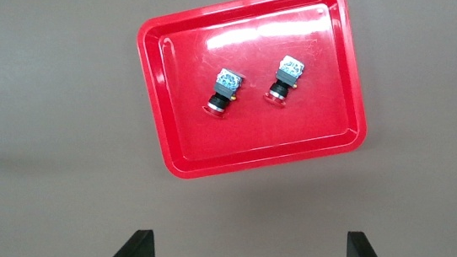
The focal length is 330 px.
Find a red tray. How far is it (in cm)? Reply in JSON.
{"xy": [244, 35], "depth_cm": 52.9}
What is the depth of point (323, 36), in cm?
52.3
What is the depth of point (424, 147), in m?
0.538
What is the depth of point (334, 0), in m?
0.497
